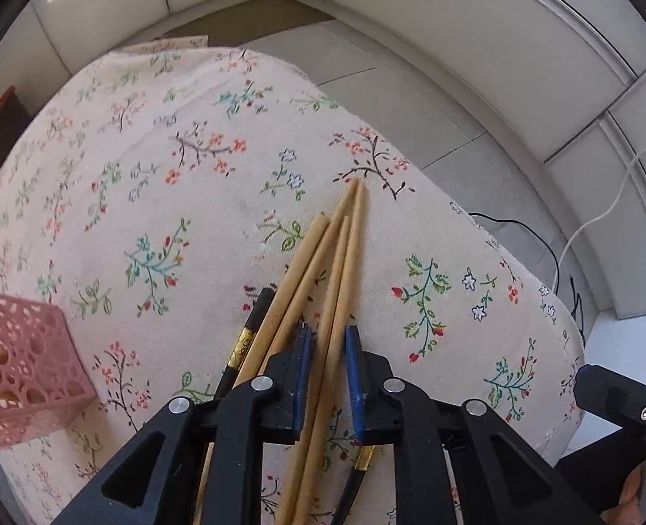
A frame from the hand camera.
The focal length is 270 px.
[request] Depth-wise, which is further back, the surface at (184, 419) or the surface at (537, 401)?
[reply] The surface at (537, 401)
[request] the depth at the surface at (174, 212)?
[reply] Around 0.132 metres
[request] From where this photo was taken, how far away is the surface at (357, 292)?
[reply] Around 0.128 metres
[request] What's the depth of the surface at (331, 421) in this frame?
[reply] Around 0.111 metres
